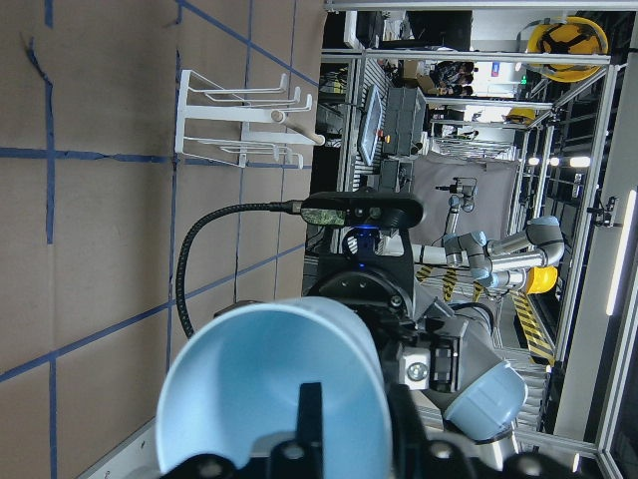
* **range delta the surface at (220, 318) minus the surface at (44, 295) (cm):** -36.6
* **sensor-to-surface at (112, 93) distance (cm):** 59.1
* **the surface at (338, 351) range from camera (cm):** 20.2
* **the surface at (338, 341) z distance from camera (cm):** 20.1
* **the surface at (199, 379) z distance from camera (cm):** 16.8
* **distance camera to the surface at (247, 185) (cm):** 99.7
